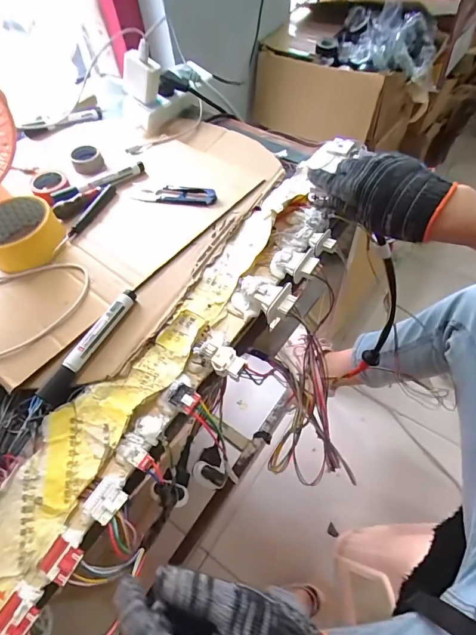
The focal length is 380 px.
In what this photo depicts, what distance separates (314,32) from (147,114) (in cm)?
91.9

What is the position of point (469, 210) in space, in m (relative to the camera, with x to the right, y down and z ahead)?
(0.213, -0.098, 0.347)

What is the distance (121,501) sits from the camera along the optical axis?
304 millimetres

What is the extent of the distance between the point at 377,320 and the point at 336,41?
0.790m

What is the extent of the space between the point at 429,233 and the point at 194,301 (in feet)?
0.790

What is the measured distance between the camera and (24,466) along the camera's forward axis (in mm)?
318

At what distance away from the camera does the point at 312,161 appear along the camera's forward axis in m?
0.513

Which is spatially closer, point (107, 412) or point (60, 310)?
point (107, 412)

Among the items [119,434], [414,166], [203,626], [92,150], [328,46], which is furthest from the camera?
[328,46]

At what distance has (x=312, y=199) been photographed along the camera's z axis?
1.495 ft

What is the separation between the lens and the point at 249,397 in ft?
3.808

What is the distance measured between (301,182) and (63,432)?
0.393 meters

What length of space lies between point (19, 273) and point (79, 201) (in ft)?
0.386

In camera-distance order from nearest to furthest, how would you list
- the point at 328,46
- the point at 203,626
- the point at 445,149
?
the point at 203,626
the point at 328,46
the point at 445,149

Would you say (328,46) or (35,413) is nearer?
(35,413)

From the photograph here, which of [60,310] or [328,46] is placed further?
[328,46]

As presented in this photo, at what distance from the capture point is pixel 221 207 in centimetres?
47.0

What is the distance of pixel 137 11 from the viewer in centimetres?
86.0

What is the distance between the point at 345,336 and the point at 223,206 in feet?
2.891

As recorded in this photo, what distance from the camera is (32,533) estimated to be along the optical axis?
0.294 metres

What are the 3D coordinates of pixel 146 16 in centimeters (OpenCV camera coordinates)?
(-20.9, -68.8, 86.1)

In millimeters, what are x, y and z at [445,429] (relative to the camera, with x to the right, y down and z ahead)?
(592, 321, 1074)

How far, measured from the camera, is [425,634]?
419mm
